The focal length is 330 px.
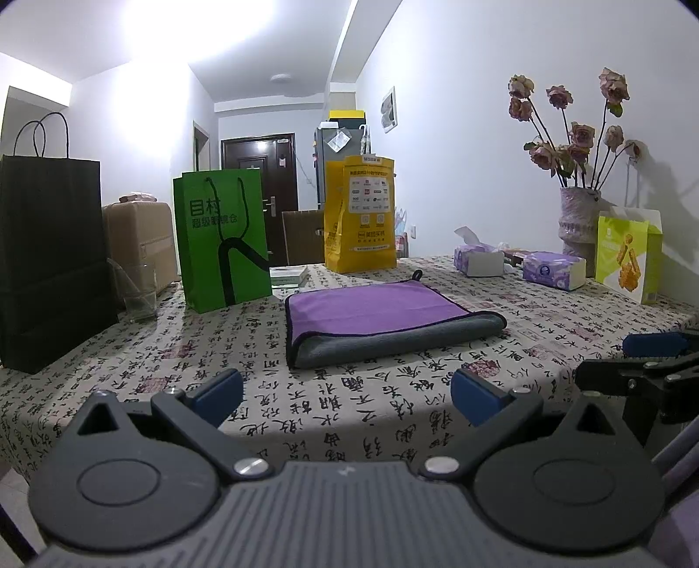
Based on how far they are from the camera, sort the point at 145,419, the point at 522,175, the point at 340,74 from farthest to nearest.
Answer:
the point at 340,74 → the point at 522,175 → the point at 145,419

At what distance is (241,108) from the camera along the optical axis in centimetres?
428.0

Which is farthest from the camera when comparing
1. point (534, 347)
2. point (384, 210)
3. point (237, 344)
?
point (384, 210)

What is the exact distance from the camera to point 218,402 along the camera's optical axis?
4.49 inches

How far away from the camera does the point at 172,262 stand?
807 millimetres

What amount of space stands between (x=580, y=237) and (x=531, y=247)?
1.314 ft

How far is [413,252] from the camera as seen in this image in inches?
94.26

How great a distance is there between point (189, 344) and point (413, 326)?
33.6cm

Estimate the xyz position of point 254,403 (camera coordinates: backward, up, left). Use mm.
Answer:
(-299, -111, 92)

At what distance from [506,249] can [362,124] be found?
9.556 feet

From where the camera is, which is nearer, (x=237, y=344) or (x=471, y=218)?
(x=237, y=344)

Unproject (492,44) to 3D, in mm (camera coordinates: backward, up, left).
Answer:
(-994, 1058, -618)

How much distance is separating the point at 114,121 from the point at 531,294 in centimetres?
363.5

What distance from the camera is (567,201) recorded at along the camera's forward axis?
2.349 ft

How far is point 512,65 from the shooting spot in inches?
36.55

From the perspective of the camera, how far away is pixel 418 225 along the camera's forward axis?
224.2 cm

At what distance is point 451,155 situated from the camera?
1.610 metres

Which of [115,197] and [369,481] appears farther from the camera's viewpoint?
[115,197]

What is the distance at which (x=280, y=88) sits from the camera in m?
3.969

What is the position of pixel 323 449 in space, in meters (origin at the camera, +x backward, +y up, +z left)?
(-0.262, -0.138, 0.021)

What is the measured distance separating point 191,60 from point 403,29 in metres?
2.346

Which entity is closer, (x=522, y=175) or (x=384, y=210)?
(x=384, y=210)

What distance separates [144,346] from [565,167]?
1.033 metres
